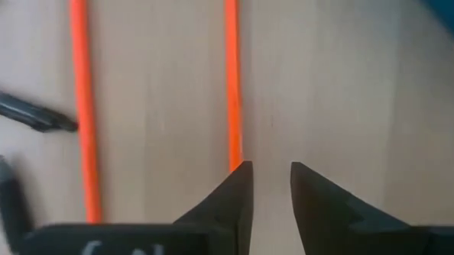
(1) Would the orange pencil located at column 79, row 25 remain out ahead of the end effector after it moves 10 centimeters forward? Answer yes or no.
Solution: No
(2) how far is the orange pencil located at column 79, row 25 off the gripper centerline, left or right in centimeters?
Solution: left by 10.1
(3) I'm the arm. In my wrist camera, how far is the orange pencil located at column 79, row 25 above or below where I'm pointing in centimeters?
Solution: up by 6.5
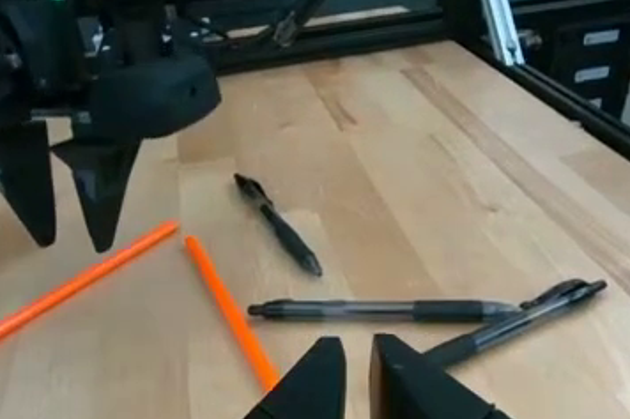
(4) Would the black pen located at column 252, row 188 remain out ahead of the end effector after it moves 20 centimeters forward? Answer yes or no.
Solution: Yes
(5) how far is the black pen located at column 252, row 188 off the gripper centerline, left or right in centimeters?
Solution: left by 5.0
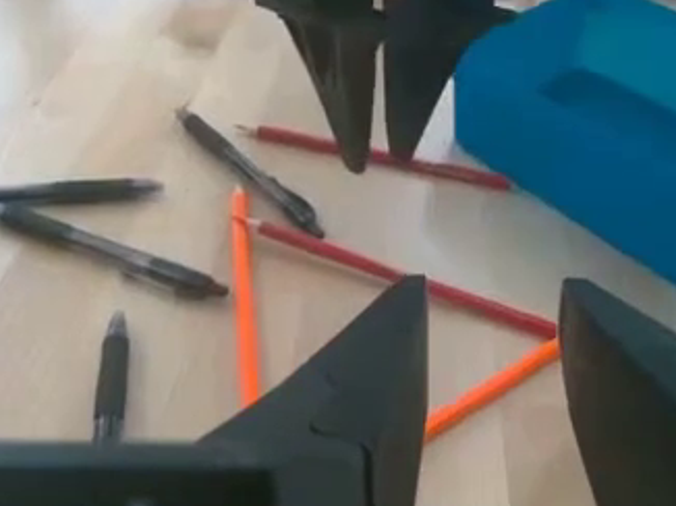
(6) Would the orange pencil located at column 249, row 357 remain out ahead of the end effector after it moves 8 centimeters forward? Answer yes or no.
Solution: Yes
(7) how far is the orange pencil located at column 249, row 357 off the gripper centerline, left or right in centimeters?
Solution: left by 8.6
